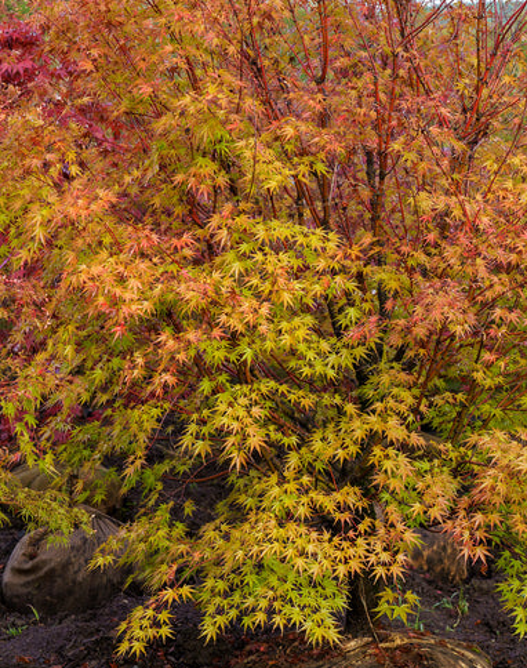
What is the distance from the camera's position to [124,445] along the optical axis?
5.49 meters

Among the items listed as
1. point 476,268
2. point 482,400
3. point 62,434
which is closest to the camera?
point 476,268

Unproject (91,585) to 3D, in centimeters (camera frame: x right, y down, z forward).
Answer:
(-147, 216, 749)

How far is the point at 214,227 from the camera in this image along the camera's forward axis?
4492 mm

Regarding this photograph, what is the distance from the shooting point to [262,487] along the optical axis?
16.3ft

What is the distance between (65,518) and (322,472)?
6.64 feet

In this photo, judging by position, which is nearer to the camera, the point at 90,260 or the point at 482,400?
the point at 90,260

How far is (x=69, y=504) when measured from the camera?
21.6 feet

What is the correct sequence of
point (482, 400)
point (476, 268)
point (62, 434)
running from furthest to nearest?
point (62, 434) > point (482, 400) > point (476, 268)

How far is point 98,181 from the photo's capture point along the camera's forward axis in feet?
15.7

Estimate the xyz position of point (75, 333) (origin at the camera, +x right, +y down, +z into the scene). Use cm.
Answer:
(-111, -1, 502)

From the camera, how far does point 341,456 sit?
4.65 m

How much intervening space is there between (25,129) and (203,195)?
1199mm

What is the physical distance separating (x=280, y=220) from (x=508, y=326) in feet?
4.93

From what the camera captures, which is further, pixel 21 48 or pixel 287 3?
pixel 21 48

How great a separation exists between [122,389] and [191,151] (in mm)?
1430

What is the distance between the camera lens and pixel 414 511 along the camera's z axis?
4693mm

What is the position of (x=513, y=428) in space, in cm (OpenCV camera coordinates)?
(160, 60, 532)

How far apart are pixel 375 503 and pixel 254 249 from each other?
2.24 metres

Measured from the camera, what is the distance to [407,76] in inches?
190

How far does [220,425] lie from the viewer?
4.89 metres

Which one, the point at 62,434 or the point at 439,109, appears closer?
the point at 439,109

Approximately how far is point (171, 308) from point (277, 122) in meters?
1.24
